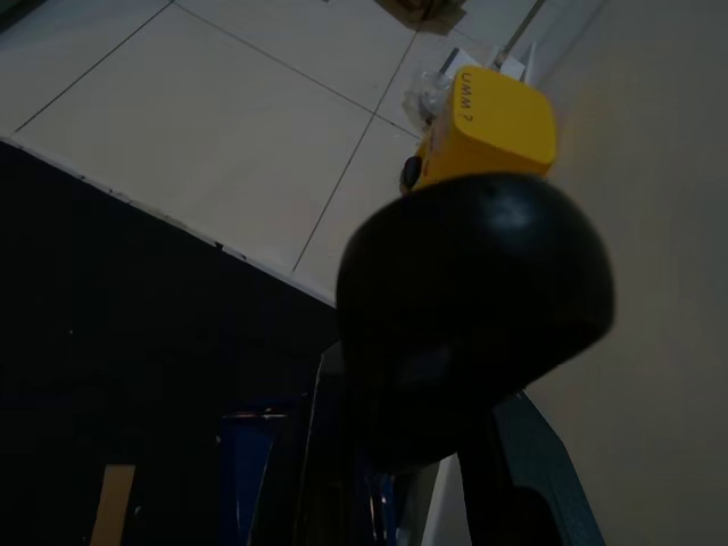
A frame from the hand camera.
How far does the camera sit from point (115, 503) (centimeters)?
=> 60.0 cm.
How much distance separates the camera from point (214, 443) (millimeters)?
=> 670 mm.
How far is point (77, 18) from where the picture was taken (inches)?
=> 36.6 in.
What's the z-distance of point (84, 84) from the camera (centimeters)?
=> 87.1 cm.
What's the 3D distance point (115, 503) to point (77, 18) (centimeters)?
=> 91.2 cm.
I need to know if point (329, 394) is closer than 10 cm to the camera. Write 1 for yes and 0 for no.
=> 1
